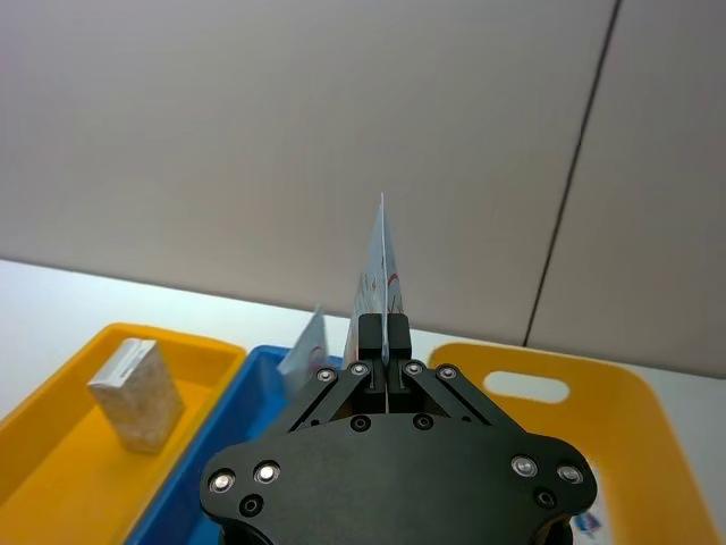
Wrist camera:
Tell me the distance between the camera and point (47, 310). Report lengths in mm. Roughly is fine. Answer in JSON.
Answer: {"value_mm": 633}
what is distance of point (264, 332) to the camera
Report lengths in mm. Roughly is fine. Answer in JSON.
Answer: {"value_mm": 614}
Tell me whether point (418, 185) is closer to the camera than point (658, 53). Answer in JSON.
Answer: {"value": false}
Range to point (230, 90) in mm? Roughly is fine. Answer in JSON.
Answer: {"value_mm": 506}
